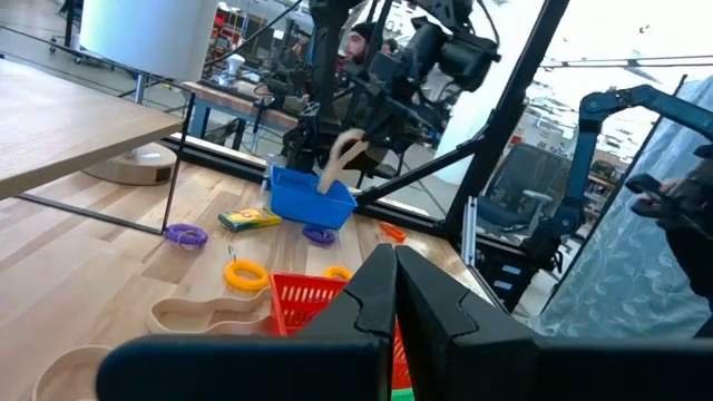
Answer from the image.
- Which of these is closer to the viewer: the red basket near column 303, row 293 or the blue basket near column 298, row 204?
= red basket
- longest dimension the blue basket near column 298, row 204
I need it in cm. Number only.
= 14.0
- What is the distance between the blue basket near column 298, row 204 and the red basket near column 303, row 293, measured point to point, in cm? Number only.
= 27.3
